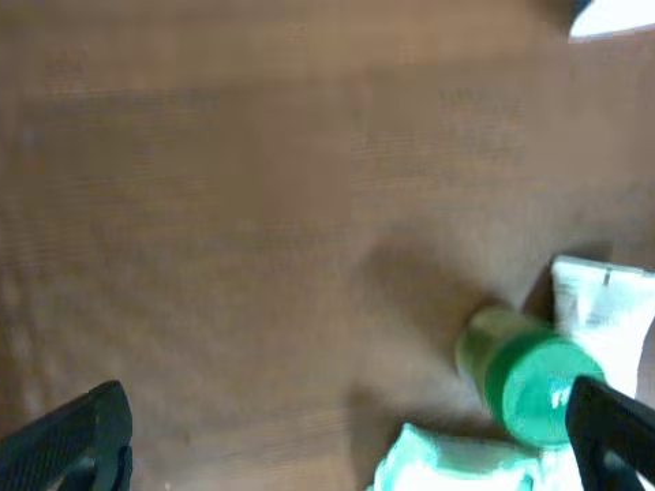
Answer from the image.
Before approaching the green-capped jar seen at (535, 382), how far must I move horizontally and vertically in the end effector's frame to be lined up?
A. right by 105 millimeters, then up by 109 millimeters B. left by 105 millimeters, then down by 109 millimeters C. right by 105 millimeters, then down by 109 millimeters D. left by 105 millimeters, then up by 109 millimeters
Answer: C. right by 105 millimeters, then down by 109 millimeters
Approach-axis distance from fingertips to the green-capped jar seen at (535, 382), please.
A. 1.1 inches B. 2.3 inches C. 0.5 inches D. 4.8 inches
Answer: D. 4.8 inches
